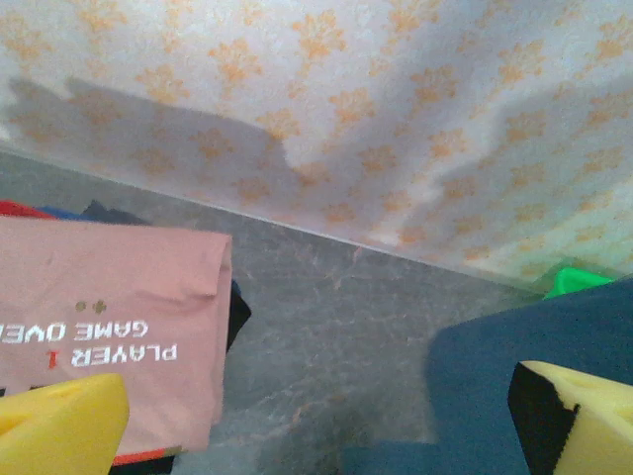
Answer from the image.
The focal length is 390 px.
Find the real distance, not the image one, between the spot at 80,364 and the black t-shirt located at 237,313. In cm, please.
18.0cm

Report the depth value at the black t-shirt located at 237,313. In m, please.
0.452m

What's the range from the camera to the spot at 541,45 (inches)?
15.9in

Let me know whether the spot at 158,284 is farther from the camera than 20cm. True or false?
true

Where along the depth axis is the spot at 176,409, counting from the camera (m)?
0.322m

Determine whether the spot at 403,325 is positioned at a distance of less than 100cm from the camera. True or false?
true

